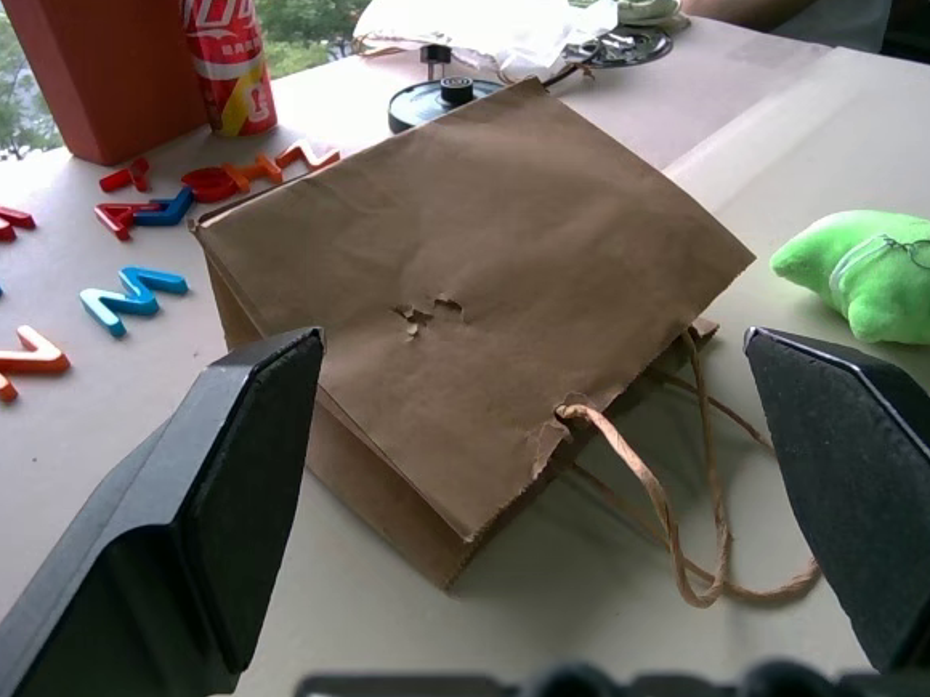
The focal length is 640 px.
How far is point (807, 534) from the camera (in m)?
0.09
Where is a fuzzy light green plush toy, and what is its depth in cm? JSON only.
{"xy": [908, 282], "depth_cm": 28.0}
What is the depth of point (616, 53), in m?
0.61
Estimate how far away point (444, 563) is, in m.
0.21
